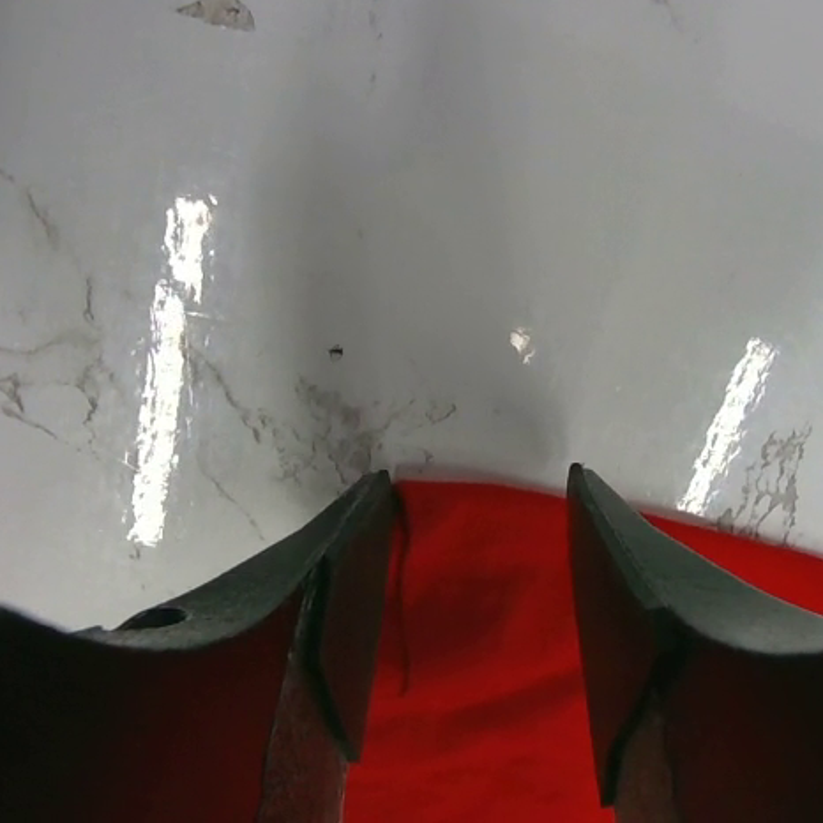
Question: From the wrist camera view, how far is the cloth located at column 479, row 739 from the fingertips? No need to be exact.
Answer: 3 inches.

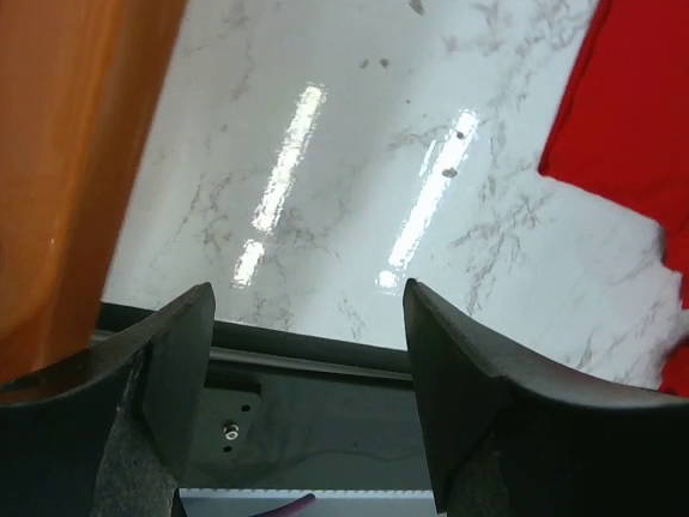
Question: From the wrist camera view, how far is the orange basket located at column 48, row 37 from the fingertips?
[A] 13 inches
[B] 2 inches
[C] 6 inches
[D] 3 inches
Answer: C

